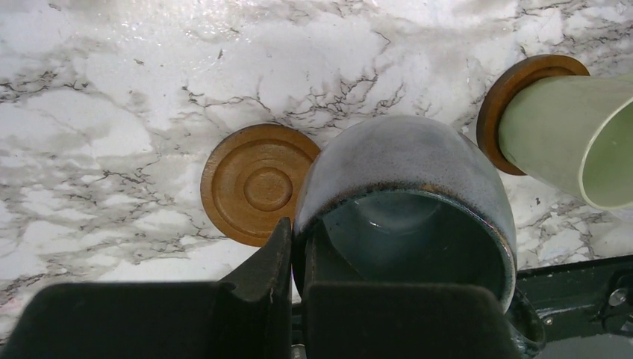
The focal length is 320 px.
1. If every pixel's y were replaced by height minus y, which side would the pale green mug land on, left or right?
right
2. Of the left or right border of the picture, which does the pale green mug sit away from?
left
